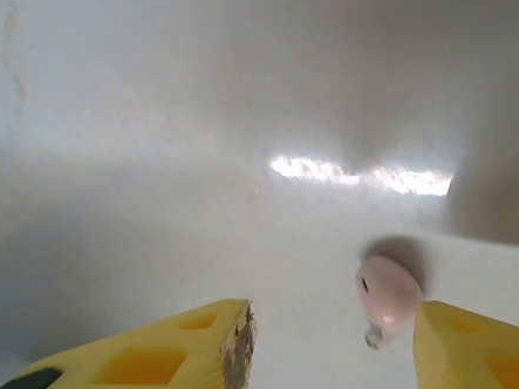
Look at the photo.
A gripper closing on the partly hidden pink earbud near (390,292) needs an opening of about 1.5 centimetres.
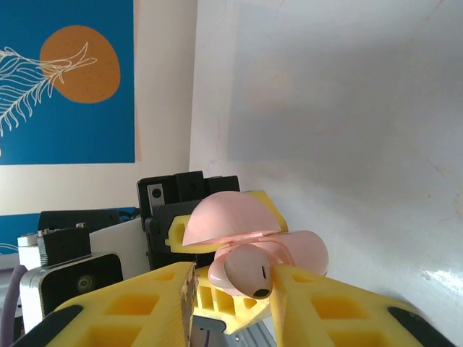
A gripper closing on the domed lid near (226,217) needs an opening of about 1.8 centimetres.
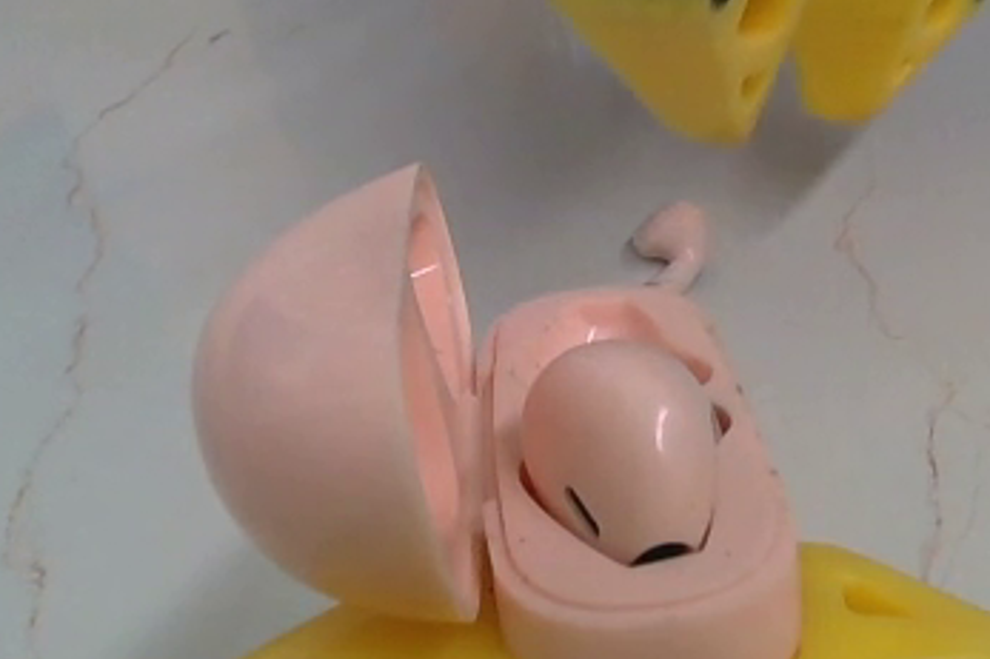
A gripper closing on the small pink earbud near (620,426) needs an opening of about 1.3 centimetres.
